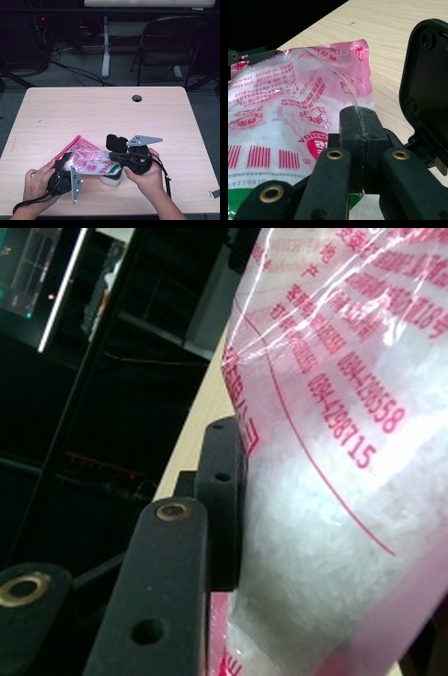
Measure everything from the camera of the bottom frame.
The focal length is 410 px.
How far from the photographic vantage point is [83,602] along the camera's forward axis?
6.7 centimetres

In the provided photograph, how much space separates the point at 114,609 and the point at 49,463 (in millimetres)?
1288

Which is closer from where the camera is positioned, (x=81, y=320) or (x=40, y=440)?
(x=81, y=320)

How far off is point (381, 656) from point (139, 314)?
172.5 centimetres

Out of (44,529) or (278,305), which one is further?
(44,529)

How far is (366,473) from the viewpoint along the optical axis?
6.2cm

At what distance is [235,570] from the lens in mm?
85

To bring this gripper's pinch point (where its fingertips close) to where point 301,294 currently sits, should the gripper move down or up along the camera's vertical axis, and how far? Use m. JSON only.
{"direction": "up", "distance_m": 0.041}

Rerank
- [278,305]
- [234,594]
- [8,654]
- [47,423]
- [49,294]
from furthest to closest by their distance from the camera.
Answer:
[47,423] > [49,294] > [278,305] > [234,594] > [8,654]

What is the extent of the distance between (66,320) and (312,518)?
5.521 ft

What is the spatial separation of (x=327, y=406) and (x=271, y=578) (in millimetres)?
34

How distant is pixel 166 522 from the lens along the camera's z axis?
74mm

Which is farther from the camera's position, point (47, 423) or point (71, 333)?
point (47, 423)

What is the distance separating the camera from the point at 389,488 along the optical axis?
0.059 meters

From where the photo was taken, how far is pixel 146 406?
5.469 feet

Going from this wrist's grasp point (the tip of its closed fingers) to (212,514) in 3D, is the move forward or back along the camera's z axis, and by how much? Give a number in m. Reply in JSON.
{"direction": "back", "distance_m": 0.025}

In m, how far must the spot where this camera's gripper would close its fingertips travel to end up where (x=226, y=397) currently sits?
0.346

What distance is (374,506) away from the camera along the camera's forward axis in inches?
2.36

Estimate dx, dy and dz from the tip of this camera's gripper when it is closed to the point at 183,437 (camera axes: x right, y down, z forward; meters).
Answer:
(-0.069, -0.020, 0.426)

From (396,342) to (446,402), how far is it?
1.8 centimetres

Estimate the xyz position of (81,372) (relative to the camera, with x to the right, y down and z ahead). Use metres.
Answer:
(-0.401, -0.225, 1.175)

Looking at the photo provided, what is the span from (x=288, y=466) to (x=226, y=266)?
5.100 feet

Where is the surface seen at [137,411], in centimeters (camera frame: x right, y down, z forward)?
(-34.5, -16.2, 166.0)

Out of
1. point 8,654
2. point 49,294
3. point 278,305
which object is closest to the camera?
point 8,654

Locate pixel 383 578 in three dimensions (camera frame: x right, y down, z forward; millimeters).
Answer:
(24, 19, 59)

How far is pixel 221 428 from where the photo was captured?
0.360ft

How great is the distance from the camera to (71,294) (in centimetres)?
153.2
